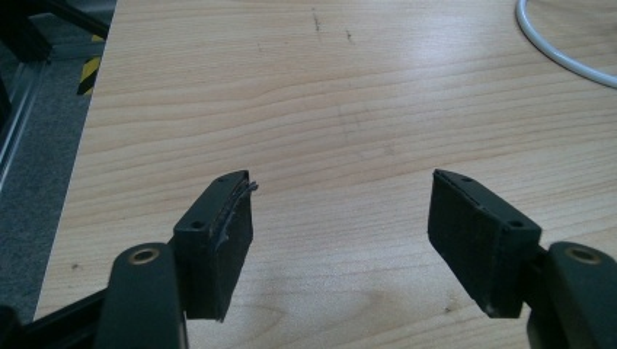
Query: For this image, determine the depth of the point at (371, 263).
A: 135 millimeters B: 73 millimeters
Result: A: 135 millimeters
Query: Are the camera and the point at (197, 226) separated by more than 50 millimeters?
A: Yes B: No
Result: A: Yes
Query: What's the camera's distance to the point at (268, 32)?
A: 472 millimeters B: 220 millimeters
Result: B: 220 millimeters
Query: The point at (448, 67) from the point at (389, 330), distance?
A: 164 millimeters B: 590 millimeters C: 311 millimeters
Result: A: 164 millimeters
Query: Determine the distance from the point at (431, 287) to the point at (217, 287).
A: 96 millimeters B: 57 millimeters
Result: A: 96 millimeters
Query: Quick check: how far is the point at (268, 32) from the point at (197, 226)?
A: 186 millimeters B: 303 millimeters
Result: A: 186 millimeters
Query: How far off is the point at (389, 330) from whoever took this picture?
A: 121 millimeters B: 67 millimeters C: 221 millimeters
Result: A: 121 millimeters
